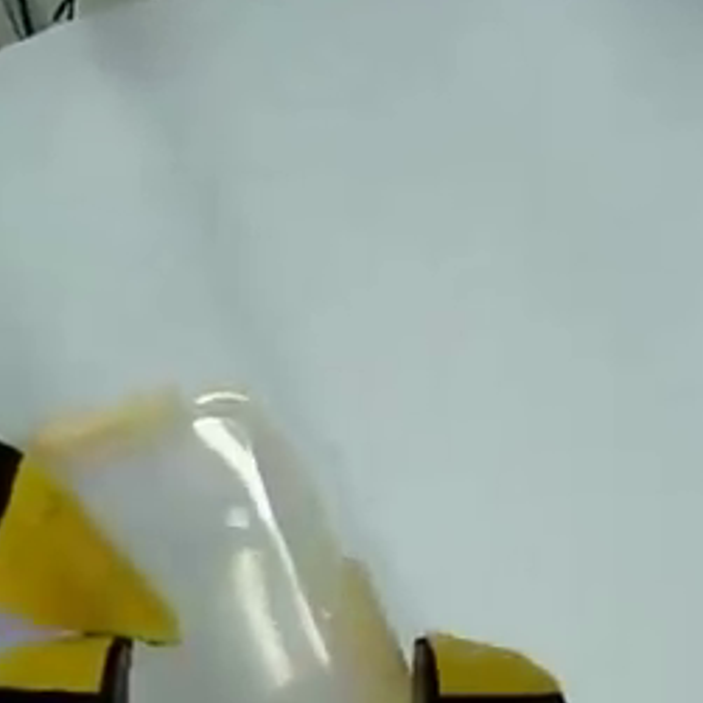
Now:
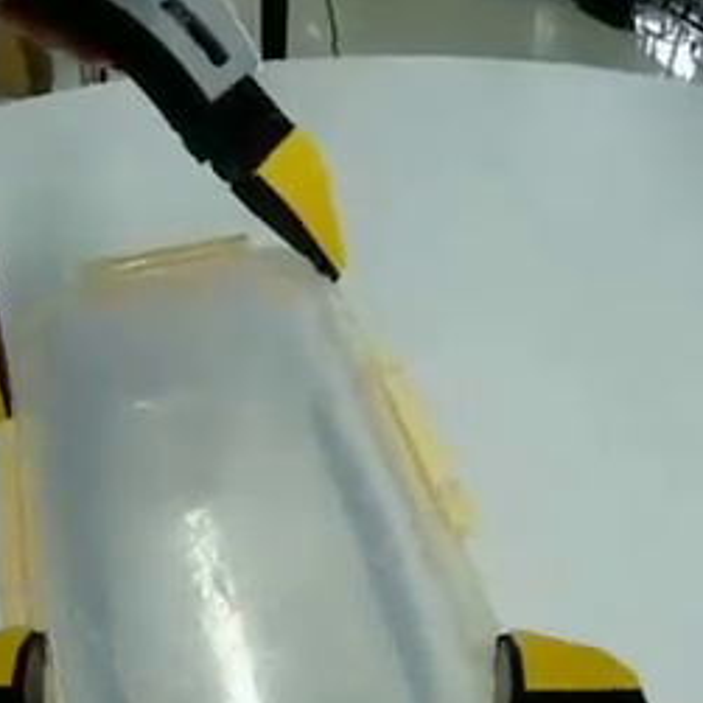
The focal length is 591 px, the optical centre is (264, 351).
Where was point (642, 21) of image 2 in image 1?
out of view
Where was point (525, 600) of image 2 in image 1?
[419, 402]
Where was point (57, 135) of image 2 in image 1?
out of view
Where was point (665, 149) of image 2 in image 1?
out of view
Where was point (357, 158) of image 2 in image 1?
[246, 54]
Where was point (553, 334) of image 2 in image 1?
[436, 169]
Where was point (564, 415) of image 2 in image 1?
[449, 237]
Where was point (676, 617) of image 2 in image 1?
[588, 410]
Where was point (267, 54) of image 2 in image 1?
out of view
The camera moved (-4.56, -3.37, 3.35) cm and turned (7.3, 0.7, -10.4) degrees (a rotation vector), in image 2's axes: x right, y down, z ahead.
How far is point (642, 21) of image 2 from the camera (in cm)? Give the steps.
Match in image 1: out of view, so can't triangulate
Depth ≈ 322.9 cm
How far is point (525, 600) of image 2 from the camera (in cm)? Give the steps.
Match in image 1: (419, 402)
Lens distortion: too large to triangulate
Depth ≈ 19.1 cm
